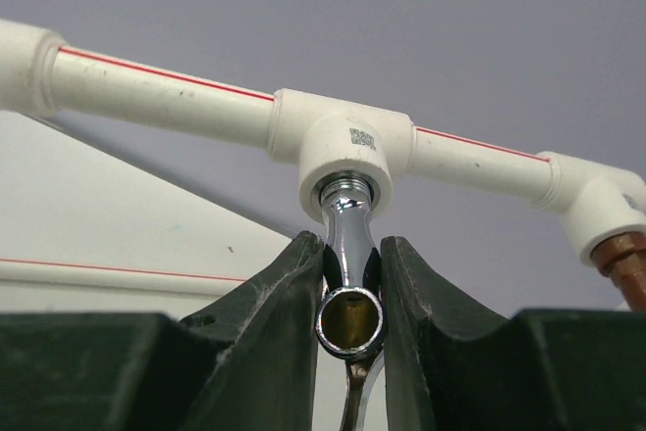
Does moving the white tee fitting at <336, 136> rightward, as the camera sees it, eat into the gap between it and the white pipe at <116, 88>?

no

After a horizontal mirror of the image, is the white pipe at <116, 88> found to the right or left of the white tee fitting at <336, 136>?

right

